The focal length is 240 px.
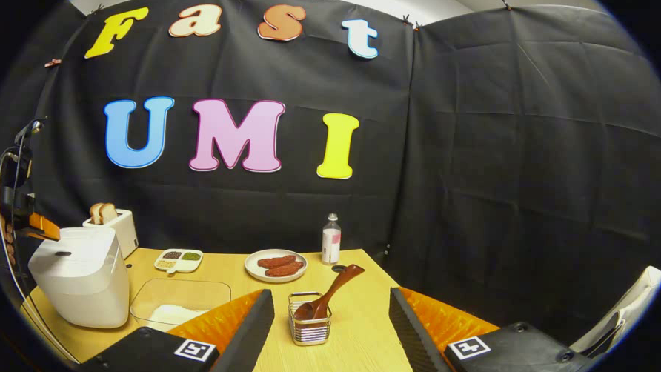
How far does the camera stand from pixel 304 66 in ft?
2.94

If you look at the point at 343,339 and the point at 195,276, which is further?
the point at 195,276

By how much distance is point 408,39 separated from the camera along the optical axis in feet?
3.50

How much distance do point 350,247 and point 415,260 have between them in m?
0.32

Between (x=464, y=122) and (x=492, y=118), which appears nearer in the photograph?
(x=492, y=118)

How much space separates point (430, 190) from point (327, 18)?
1.06 metres

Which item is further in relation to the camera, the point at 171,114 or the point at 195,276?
the point at 171,114

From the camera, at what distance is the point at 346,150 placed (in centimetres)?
101.1

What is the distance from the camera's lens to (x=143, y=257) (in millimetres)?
628

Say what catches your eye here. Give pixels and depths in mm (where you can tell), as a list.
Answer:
- cooker (81, 273)
- plate (276, 265): 717 mm
- wire chopstick holder (309, 329)
- wooden spoon (330, 292): 409 mm
- clear tray (181, 304)
- small bottle (331, 238): 762 mm

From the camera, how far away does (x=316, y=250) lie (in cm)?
102.7

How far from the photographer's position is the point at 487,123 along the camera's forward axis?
0.77 m

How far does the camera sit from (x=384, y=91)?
1.05 metres

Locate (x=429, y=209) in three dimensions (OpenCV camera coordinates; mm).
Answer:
(438, 117, 987)

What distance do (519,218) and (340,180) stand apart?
751 mm

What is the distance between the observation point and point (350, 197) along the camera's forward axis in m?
1.05

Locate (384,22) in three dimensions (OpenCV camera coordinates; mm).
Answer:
(301, -1031, 1002)

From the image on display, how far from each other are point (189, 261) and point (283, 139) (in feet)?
2.04
